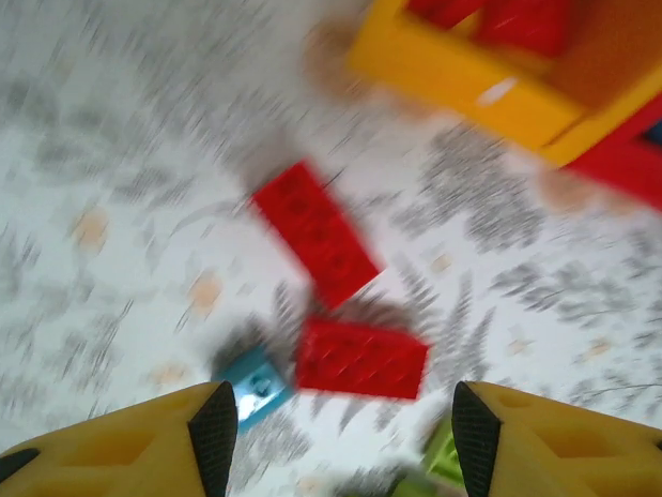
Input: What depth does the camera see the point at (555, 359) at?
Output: 10.0 in
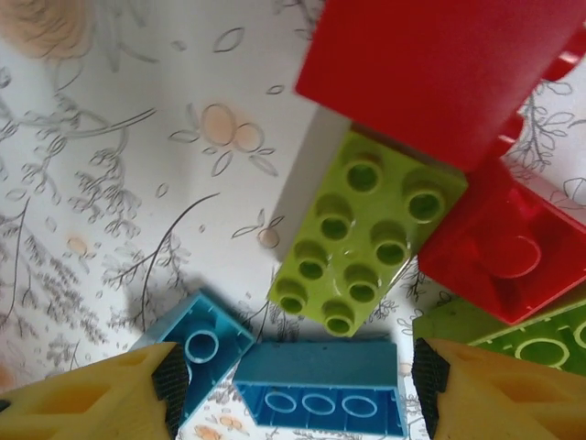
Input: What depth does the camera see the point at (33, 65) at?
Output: 4.4 in
